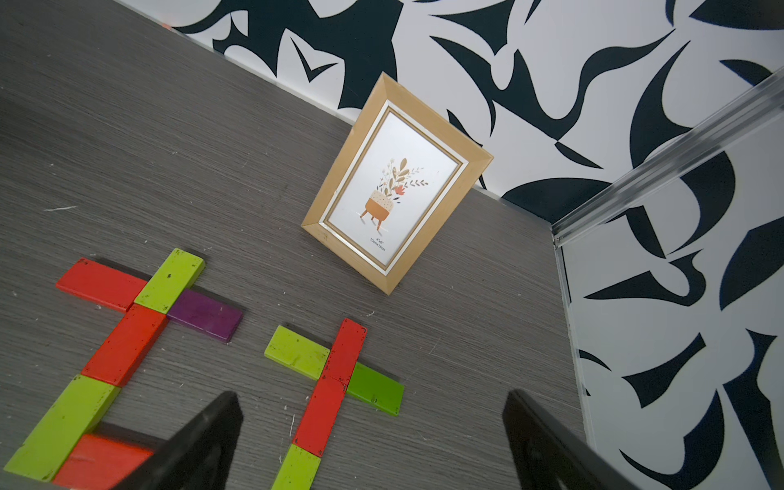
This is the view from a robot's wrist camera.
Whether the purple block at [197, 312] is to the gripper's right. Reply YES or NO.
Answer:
NO
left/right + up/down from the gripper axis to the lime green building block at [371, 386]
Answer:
Left 0.008 m / down 0.162 m
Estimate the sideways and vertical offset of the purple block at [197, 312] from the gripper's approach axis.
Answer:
Left 0.175 m / down 0.082 m
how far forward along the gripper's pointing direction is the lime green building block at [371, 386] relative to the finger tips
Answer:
Approx. 0.134 m
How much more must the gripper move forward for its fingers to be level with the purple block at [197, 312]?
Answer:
Approx. 0.147 m
